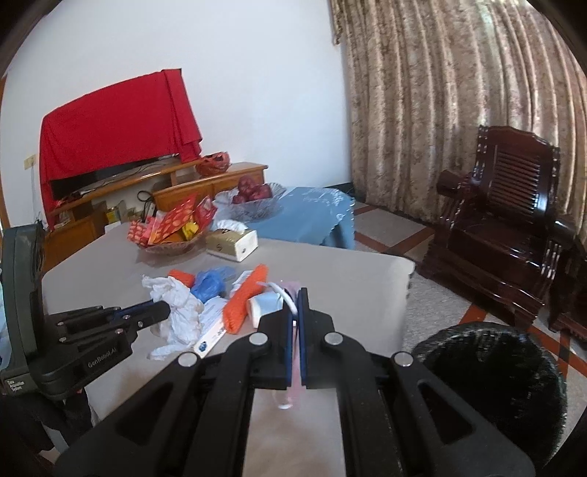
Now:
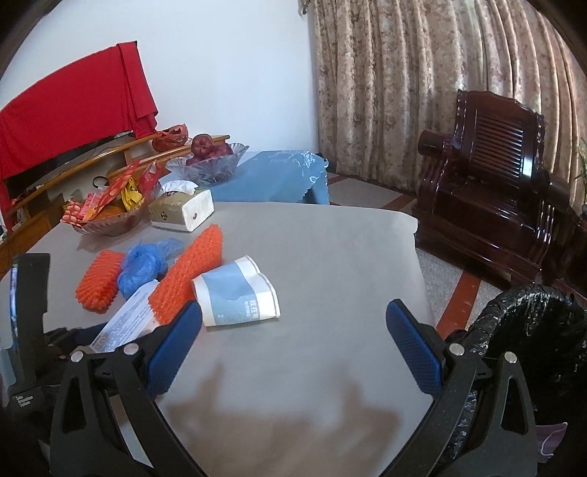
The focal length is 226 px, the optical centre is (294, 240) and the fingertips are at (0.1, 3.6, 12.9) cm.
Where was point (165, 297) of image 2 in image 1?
[232, 311]
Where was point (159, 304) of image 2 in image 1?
[228, 316]
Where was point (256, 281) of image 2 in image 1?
[289, 303]
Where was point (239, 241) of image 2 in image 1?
[278, 274]
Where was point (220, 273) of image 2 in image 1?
[266, 296]
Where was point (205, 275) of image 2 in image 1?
[257, 297]
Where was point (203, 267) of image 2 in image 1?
[255, 291]
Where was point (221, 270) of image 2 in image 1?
[267, 294]
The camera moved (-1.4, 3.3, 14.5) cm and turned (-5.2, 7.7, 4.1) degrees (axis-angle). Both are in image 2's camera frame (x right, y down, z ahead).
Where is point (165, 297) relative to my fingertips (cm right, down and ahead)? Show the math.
In image 1: (232, 311)
Lens distortion: too large to triangulate
Depth by eye ≈ 17.3 cm
Right of the camera ≈ -11.4 cm
Down from the camera ≈ 5.0 cm
Offset = (right, down, depth) - fingertips = (-11.4, 5.0, 17.3) - (0.1, 3.6, 12.9) = (-11.5, 1.4, 4.4) cm
Between the fingers? no
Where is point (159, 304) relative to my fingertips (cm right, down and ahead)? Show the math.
In image 1: (228, 316)
Lens distortion: too large to triangulate
Depth by eye ≈ 16.6 cm
Right of the camera ≈ -11.8 cm
Down from the camera ≈ 5.5 cm
Offset = (right, down, depth) - fingertips = (-11.8, 5.5, 16.6) - (0.1, 3.6, 12.9) = (-11.9, 1.9, 3.7) cm
Between the fingers? no
